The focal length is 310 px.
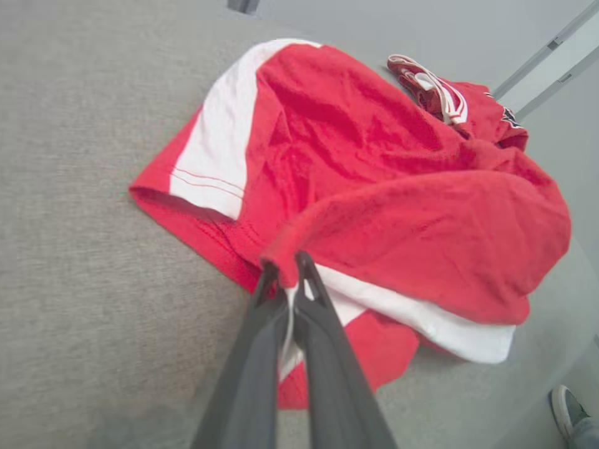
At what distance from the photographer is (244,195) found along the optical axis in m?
0.172

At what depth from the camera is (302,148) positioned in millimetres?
222

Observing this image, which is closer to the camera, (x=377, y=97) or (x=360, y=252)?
(x=360, y=252)

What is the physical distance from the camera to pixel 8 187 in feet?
0.441

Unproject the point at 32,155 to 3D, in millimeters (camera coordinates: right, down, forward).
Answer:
(-132, -34, 146)

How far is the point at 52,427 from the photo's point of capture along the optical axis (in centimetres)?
10.5

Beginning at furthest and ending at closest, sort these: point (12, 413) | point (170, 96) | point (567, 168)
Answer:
point (567, 168) > point (170, 96) > point (12, 413)

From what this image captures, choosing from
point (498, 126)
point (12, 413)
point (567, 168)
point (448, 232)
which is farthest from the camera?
point (567, 168)

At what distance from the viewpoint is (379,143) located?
239 mm

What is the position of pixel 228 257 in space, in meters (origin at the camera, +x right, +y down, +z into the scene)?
(-0.039, 0.018, 0.166)

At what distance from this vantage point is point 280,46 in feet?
0.703

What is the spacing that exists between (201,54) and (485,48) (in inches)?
41.61

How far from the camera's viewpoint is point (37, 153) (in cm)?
14.8

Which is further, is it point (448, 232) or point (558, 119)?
point (558, 119)

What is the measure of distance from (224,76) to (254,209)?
89 millimetres

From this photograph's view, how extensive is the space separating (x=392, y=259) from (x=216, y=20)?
293 millimetres

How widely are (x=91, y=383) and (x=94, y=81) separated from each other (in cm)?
17.4

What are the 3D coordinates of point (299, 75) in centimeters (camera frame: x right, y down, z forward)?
(0.0, -10.1, 21.0)

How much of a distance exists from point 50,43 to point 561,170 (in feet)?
4.314

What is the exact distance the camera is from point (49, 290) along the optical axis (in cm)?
12.3

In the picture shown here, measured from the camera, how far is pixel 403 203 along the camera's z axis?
0.152 m

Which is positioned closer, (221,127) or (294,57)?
(221,127)

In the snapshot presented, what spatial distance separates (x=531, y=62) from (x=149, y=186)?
1.406m
